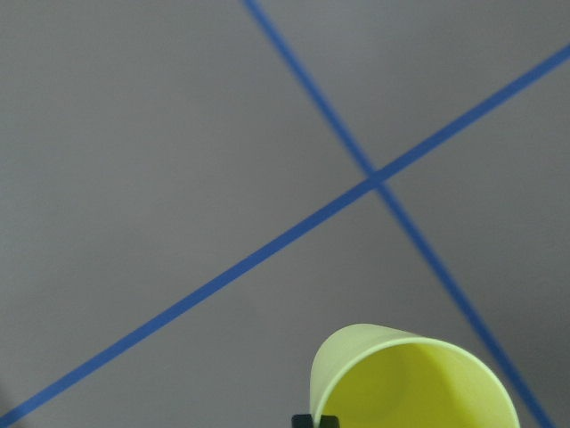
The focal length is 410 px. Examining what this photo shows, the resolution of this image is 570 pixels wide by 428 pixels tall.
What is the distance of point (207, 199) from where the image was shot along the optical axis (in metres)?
0.349

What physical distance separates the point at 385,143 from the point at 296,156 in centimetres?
7.4

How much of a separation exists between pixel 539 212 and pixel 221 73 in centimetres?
28.6

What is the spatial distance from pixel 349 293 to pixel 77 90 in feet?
0.948

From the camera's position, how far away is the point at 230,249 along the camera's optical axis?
0.346m

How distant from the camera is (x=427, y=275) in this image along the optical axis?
13.32 inches

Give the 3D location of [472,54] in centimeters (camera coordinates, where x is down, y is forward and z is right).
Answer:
(-13.3, 34.1, 15.4)

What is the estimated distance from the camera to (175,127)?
0.352m

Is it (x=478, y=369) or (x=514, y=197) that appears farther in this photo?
(x=514, y=197)

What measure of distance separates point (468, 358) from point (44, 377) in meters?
0.335

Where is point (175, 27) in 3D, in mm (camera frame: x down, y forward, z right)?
(-162, 355, -95)

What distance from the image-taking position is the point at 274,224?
13.61 inches

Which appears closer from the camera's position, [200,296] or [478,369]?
[478,369]

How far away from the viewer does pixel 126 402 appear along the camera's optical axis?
1.131 ft

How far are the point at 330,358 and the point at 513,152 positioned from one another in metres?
0.239

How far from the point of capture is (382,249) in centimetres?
34.1

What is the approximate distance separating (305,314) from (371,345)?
0.155m

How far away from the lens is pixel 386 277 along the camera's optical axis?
0.340 m

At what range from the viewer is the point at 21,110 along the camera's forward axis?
35.8 centimetres

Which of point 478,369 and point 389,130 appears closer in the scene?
point 478,369

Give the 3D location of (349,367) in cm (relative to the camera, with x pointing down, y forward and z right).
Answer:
(6.5, 17.9, 2.8)
